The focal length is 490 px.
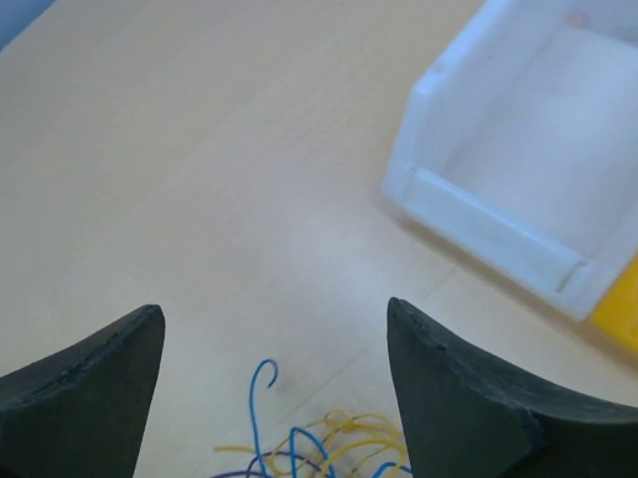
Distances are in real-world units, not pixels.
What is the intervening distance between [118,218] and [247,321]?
0.146 meters

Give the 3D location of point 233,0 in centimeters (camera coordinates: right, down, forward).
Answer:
(-7.5, -21.0, 42.9)

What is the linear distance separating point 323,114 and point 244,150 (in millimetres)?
64

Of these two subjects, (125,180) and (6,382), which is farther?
(125,180)

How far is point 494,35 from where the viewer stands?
0.254m

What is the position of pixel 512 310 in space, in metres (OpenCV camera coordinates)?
(0.103, 0.038, 0.266)

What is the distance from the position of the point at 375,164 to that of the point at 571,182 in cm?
11.5

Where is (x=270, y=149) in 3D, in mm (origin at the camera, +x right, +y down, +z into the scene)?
(-35, -65, 356)

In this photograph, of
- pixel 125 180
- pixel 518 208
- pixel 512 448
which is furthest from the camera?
pixel 125 180

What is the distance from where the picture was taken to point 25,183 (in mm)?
424

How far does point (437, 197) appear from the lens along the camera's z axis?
261 millimetres

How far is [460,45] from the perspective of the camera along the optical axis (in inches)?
9.92

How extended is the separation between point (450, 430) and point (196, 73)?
1.259ft

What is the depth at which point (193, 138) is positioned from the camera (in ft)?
1.253

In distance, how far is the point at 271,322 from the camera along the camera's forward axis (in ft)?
0.997

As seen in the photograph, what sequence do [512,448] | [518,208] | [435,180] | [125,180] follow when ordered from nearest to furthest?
[512,448], [435,180], [518,208], [125,180]

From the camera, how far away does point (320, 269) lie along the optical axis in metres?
0.308

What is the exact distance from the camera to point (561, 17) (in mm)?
315

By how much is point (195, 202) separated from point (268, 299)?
100 millimetres

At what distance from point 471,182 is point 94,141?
1.029ft

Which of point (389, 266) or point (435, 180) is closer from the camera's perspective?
point (435, 180)

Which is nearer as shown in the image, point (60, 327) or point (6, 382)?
point (6, 382)

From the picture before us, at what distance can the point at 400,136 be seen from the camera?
0.857ft
